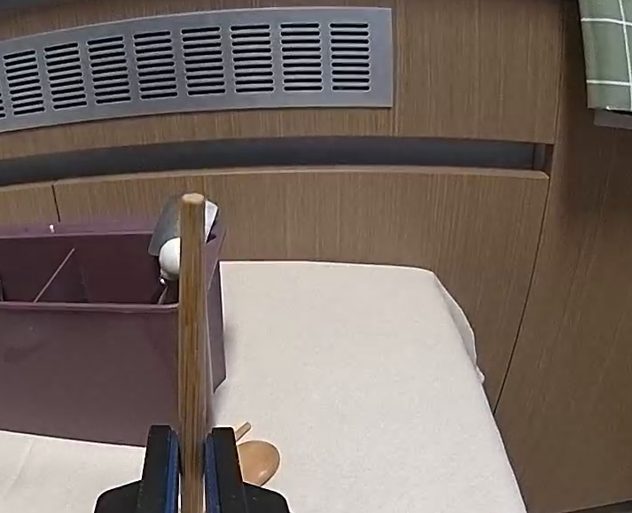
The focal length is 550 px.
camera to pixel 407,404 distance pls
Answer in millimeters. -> 340 millimeters.
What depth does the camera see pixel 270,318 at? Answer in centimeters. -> 42 centimeters.
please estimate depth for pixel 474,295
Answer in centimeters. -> 51 centimeters.
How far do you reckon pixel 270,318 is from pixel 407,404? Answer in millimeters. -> 130 millimeters.
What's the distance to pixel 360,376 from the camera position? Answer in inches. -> 14 inches.
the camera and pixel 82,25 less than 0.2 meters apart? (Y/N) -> N.
